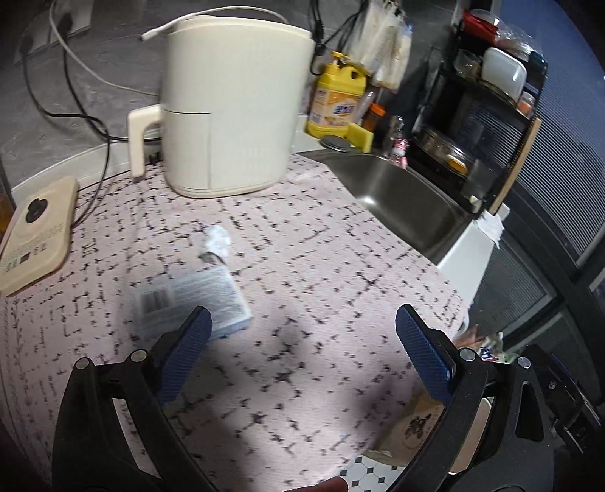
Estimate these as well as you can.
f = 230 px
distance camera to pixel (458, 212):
506 mm
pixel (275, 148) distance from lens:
316 mm
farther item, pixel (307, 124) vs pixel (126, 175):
pixel (307, 124)
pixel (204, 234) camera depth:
282 mm
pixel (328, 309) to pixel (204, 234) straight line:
179 mm
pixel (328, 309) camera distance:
246 mm
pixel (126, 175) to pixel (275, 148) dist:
291 mm
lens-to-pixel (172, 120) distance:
232 mm
